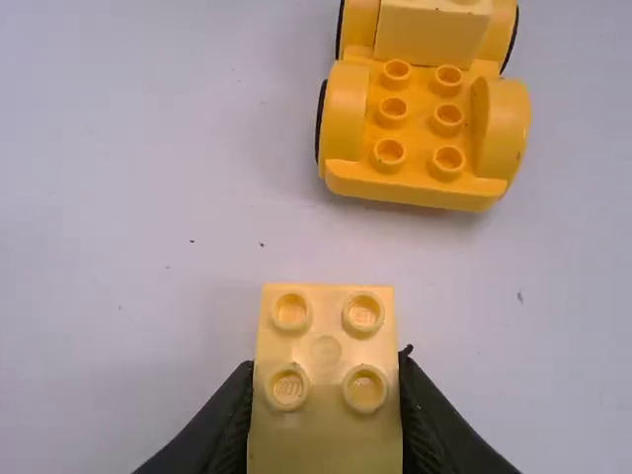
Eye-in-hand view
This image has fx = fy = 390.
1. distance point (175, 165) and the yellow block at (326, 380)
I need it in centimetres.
Around 9.1 centimetres, point to point.
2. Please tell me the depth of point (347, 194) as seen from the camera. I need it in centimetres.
11.6 centimetres, roughly.
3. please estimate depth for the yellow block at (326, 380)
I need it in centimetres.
The depth is 8.5 centimetres.
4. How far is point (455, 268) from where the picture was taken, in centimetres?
Depth: 11.7 centimetres.
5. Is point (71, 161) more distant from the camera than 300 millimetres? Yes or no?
No.
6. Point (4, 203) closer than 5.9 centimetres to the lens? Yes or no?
No.
